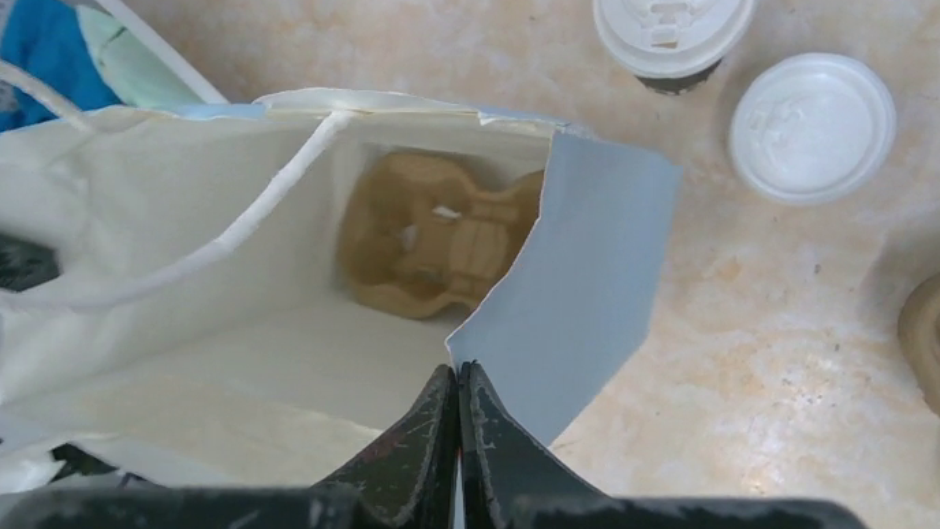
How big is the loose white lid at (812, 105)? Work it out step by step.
Physical size: about 9.2 cm
Endpoints: (812, 53), (812, 202)
Apparent size = 202 - 53 = 149 px
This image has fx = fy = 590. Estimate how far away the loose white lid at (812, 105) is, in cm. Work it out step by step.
Distance from the camera = focal length * physical size / apparent size = 590 * 9.2 / 149 = 36.4 cm
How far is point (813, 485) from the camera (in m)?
0.420
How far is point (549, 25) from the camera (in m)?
0.467
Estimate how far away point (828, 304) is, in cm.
41.1
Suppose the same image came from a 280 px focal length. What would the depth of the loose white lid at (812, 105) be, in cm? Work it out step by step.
Distance from the camera = focal length * physical size / apparent size = 280 * 9.2 / 149 = 17.3 cm
